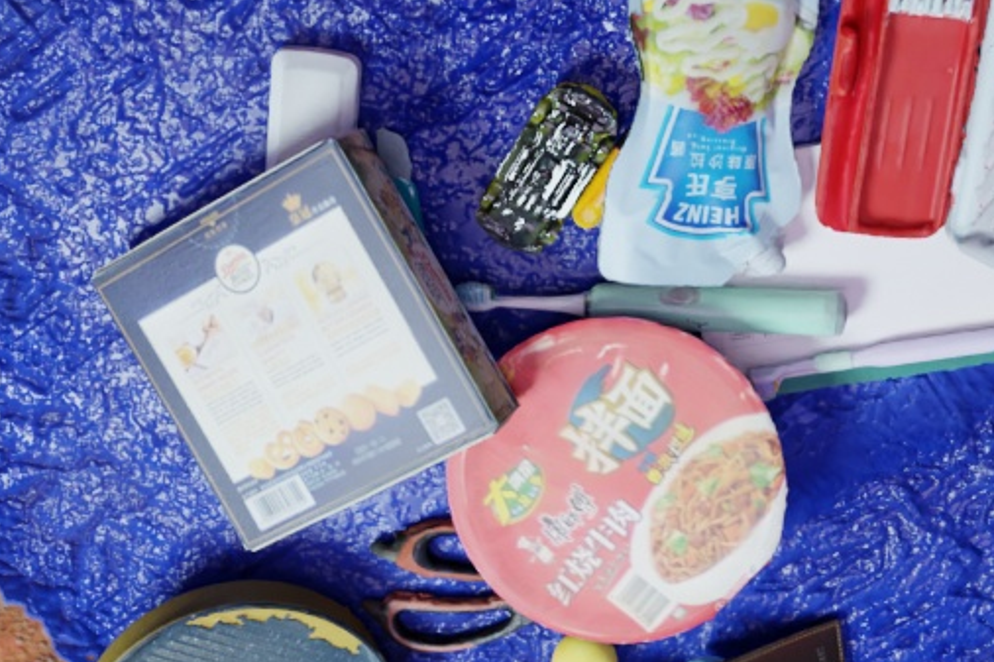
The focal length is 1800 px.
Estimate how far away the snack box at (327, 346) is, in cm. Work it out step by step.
Edge pixels: (219, 197), (387, 489)
True size parallel to the image plane ≈ 18.7 cm
Apparent size = √((387 - 219)² + (489 - 197)²) = 337 px
Depth = focal length · true size / apparent size = 1800 · 18.7 / 337 = 99.9 cm
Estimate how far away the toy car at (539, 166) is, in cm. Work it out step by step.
Edge pixels: (596, 88), (503, 244)
True size parallel to the image plane ≈ 10.2 cm
Apparent size = √((596 - 503)² + (244 - 88)²) = 182 px
Depth = focal length · true size / apparent size = 1800 · 10.2 / 182 = 100.9 cm
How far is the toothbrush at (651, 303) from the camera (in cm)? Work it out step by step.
Edge pixels: (463, 303), (846, 313)
True size parallel to the image plane ≈ 21.9 cm
Apparent size = √((846 - 463)² + (313 - 303)²) = 383 px
Depth = focal length · true size / apparent size = 1800 · 21.9 / 383 = 102.9 cm
